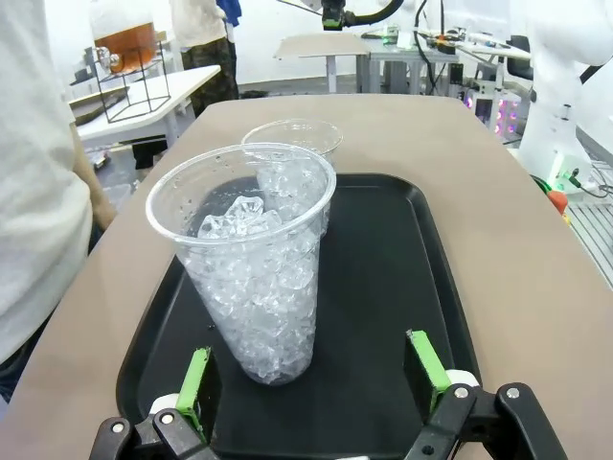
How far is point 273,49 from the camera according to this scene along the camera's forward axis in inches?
135.59

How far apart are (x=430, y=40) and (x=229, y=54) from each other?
4.573ft

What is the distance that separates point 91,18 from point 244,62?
335.3 cm

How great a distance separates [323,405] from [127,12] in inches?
34.10

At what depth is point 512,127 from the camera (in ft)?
7.687

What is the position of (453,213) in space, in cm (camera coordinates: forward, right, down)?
(38.7, 16.6, -4.1)

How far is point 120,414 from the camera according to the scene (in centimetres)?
20.2

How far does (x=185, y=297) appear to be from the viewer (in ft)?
0.996

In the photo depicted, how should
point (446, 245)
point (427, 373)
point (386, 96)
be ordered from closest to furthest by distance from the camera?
point (427, 373)
point (446, 245)
point (386, 96)

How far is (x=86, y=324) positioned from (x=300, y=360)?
0.714ft

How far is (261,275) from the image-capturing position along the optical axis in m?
0.153

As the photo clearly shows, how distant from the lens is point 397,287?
30.4cm

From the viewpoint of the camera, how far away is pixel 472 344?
0.790 feet

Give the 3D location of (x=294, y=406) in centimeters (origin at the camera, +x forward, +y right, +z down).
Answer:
(22.5, -1.3, 11.1)

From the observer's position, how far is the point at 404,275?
31.4cm

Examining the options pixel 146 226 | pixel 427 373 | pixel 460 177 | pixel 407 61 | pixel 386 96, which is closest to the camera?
pixel 427 373

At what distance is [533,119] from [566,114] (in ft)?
0.273

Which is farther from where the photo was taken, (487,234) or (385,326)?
(487,234)

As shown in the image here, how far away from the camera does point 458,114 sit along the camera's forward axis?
2.110ft

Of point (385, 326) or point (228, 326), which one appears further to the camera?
point (385, 326)

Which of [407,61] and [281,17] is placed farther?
[281,17]

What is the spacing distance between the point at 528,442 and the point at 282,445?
0.572 feet

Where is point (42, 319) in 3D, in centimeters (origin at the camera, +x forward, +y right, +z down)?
(31.3, -31.9, 8.4)
